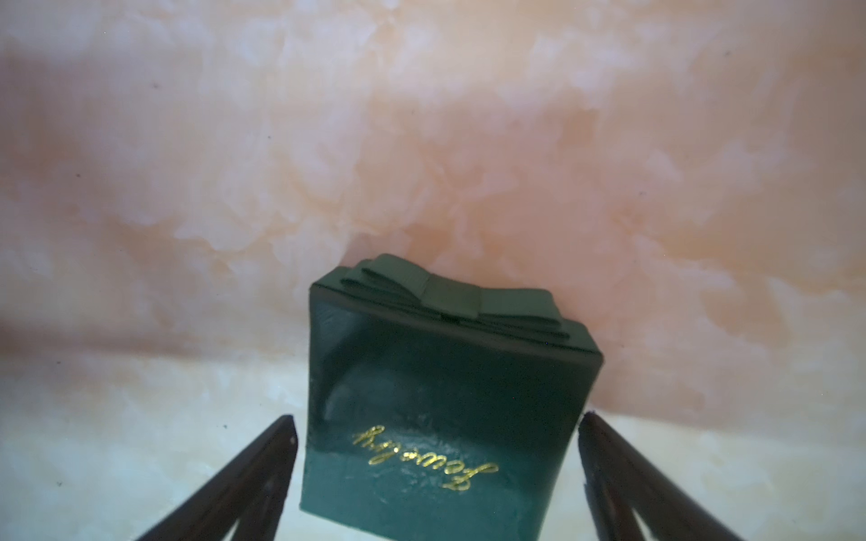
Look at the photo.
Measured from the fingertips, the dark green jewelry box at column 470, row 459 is 1.5 cm away.
